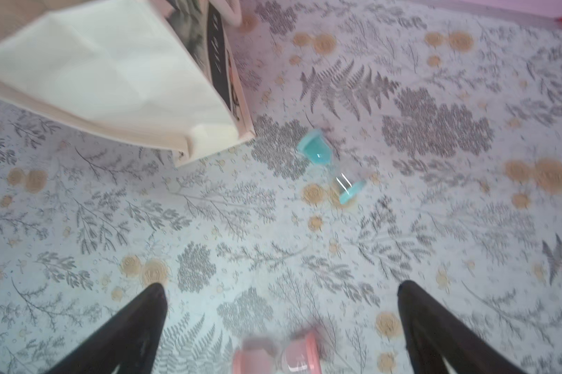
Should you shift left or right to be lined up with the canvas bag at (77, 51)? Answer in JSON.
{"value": "left"}
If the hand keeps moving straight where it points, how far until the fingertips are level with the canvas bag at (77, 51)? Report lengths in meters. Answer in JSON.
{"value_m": 0.109}
